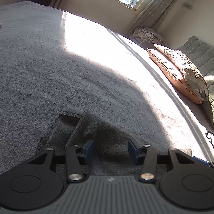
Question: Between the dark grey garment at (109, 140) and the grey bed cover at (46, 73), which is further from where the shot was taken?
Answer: The more distant is the grey bed cover.

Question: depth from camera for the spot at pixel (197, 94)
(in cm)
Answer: Somewhere near 73.5 cm.

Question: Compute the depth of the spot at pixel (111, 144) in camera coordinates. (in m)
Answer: Maybe 0.168 m.

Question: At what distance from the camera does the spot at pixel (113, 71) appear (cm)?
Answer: 40.7 cm.

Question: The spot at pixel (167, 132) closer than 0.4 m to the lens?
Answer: yes

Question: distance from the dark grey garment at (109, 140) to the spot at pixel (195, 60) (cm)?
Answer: Looks like 145.8 cm.

